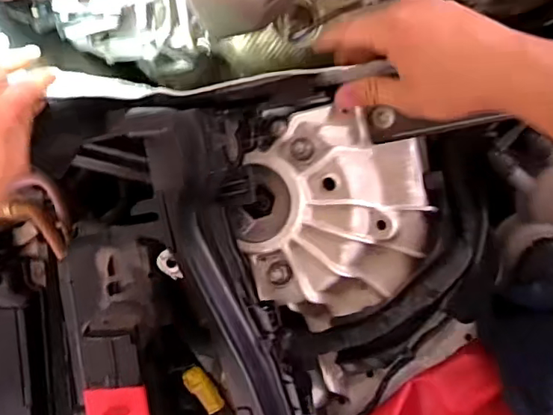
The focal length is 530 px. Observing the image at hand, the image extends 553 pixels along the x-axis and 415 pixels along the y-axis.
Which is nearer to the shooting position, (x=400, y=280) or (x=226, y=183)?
(x=226, y=183)

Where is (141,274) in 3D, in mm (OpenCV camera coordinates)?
(-118, 58, 480)

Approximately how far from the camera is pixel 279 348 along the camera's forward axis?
0.457 m

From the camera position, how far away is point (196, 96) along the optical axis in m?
0.398

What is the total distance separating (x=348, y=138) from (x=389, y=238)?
0.101 m

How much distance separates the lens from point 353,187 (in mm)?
461

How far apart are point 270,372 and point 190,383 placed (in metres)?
0.100

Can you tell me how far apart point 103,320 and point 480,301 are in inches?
13.49

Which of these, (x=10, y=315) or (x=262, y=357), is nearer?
(x=262, y=357)

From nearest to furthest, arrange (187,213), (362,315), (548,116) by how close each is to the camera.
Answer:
(548,116), (187,213), (362,315)

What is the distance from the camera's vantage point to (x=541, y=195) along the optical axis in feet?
1.607

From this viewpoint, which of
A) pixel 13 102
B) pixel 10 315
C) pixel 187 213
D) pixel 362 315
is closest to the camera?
pixel 13 102

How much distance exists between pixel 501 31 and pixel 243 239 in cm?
26.5

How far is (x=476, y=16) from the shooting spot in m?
0.338

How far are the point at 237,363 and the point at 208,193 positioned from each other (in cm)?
14.2

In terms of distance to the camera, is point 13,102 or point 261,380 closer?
point 13,102

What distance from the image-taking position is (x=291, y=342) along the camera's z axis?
45.8 centimetres

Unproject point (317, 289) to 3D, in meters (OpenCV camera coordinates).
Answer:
(0.036, 0.070, 0.456)

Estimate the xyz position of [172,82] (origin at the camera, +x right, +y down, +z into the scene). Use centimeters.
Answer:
(-14.2, -17.4, 73.1)

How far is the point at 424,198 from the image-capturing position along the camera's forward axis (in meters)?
0.500

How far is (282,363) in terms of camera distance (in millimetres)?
458

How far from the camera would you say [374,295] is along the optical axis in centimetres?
49.1
